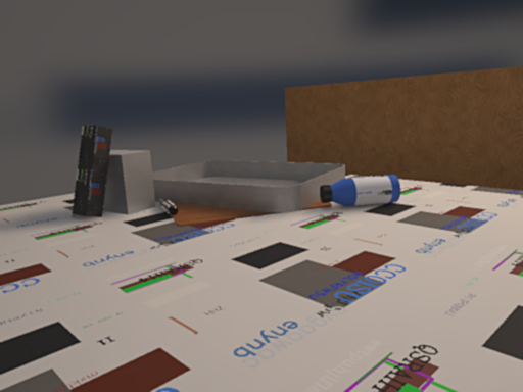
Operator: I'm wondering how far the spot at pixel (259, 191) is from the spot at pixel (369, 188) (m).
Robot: 0.178
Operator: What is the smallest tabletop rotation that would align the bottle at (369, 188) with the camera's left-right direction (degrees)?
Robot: 9
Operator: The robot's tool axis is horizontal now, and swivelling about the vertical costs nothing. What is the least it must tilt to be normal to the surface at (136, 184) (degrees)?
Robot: 0
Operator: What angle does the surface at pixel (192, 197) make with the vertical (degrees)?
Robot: 0
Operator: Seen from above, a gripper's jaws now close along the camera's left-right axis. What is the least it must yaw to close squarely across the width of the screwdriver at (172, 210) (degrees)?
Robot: 25
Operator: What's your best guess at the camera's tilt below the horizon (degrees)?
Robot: 12
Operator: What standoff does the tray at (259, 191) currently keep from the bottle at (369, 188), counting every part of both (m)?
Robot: 0.017
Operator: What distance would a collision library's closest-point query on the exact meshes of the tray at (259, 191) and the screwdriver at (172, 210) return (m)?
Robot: 0.013
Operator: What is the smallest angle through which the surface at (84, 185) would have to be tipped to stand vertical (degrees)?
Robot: 16
